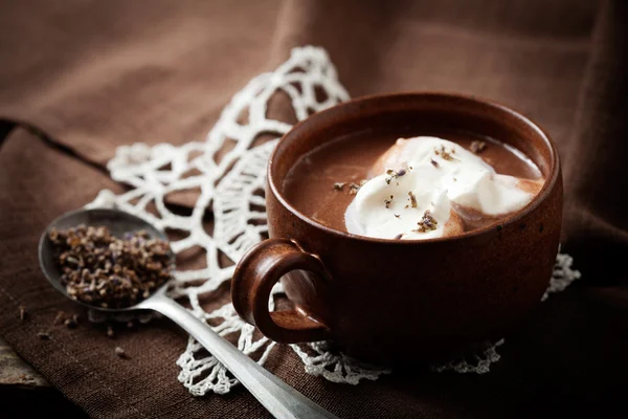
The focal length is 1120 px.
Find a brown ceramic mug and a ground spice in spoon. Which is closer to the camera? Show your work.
Brown ceramic mug: pixel (401, 272), depth: about 33.4 cm
Ground spice in spoon: pixel (110, 265), depth: about 40.9 cm
Depths: 33.4 < 40.9
Closer to the camera: brown ceramic mug
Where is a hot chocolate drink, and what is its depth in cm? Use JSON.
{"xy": [410, 183], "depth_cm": 36.6}
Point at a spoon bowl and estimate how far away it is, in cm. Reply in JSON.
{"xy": [114, 227], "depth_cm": 43.9}
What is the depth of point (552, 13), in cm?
53.2
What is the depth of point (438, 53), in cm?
53.8
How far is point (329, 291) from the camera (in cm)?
34.8
